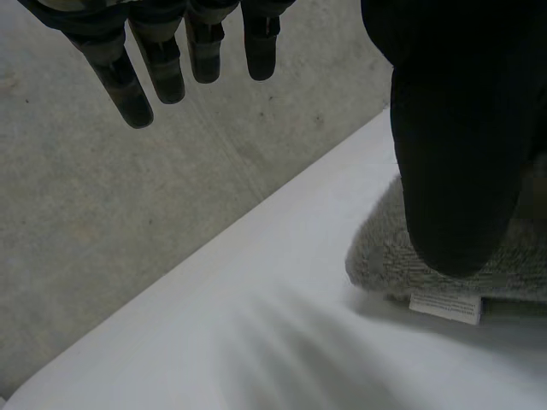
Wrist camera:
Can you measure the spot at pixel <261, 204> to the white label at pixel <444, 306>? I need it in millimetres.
500
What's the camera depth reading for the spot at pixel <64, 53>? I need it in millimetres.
550
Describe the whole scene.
A dark robotic hand with several fingers reaches in from the top of the view, above a smooth white surface. A fuzzy grey item with a small tag lies on the surface at the right. Beyond the surface's edge is a plain grey floor.
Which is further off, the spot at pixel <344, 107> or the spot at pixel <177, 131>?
spot at pixel <344, 107>
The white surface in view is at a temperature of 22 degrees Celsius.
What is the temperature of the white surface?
The white surface is at 22 degrees Celsius.
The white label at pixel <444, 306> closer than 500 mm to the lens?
Yes
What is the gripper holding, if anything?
It doesn't appear to be holding anything.
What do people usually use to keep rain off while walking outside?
An umbrella
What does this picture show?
It shows black robot fingers over a white surface with a soft grey fabric item on it.
